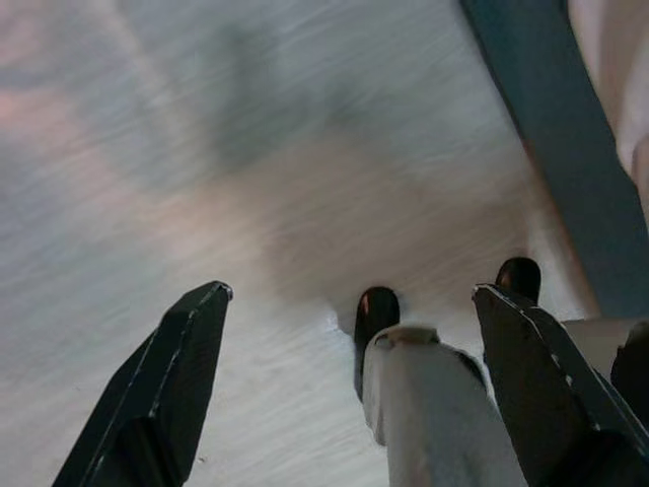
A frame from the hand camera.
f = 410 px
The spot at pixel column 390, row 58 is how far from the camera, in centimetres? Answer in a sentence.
The camera is separated from the spot at pixel column 390, row 58 by 61.6 cm.
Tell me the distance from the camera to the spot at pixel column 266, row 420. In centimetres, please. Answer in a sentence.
Along the camera's viewing axis, the spot at pixel column 266, row 420 is 65.6 cm out.
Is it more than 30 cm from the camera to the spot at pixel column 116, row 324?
yes
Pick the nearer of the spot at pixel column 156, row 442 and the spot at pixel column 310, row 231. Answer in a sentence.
Of the spot at pixel column 310, row 231 and the spot at pixel column 156, row 442, the one nearer the lens is the spot at pixel column 156, row 442.
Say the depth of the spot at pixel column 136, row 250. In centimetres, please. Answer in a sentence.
The depth of the spot at pixel column 136, row 250 is 63.3 cm.
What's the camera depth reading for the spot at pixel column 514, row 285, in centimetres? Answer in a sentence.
The distance from the camera to the spot at pixel column 514, row 285 is 58.7 cm.
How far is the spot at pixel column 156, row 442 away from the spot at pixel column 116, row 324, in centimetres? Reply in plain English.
Straight-line distance, the spot at pixel column 156, row 442 to the spot at pixel column 116, row 324: 65.3 cm.
